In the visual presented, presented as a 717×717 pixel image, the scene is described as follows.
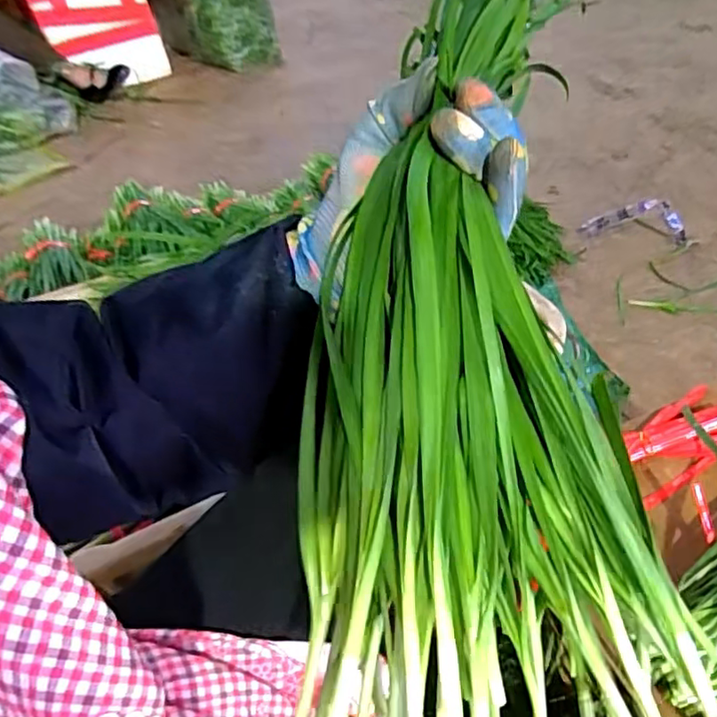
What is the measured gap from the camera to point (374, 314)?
0.285 metres

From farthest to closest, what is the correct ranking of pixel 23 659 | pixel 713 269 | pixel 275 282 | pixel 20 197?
pixel 20 197
pixel 713 269
pixel 275 282
pixel 23 659

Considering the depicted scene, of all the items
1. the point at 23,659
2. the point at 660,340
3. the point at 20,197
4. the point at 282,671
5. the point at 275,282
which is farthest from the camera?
the point at 20,197

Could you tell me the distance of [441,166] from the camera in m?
0.286

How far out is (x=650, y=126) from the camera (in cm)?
193.3

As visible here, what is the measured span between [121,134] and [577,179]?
155.1cm

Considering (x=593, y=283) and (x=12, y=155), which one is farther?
(x=12, y=155)

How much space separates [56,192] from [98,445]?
1911 millimetres

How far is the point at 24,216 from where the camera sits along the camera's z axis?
6.575ft

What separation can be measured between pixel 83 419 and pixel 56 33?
251.5 centimetres

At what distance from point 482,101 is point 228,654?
377 mm

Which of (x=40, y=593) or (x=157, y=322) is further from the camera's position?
(x=157, y=322)

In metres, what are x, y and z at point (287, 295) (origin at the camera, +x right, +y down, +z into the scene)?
(-0.029, -0.026, 0.314)

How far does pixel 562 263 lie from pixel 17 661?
1332 millimetres

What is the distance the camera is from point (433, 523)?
22.9cm

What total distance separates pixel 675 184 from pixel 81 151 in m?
1.883

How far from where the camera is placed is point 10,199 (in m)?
2.048

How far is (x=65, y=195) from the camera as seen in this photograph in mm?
2042

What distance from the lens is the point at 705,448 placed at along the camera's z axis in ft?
1.938

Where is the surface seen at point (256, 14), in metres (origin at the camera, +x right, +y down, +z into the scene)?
(-0.317, -1.229, 2.631)

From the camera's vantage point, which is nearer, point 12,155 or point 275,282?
point 275,282

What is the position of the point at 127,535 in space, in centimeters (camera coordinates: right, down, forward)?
(-19.9, 16.5, 56.2)

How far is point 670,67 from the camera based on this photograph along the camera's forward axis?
2.282 metres
